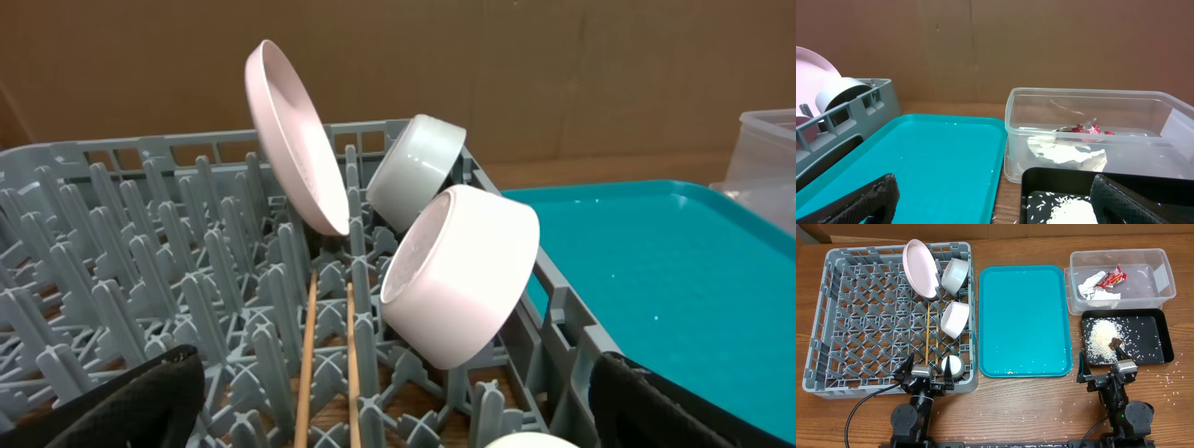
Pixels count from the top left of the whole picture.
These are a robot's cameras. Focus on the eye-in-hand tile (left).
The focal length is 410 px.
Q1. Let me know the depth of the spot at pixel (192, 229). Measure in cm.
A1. 42.0 centimeters

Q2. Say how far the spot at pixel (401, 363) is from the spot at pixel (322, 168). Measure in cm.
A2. 22.9 centimeters

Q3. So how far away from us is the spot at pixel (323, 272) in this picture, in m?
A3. 0.348 meters

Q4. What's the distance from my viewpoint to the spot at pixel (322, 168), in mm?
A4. 417 millimeters

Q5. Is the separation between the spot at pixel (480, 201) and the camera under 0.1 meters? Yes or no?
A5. No

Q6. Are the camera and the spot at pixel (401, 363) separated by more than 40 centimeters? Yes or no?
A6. No

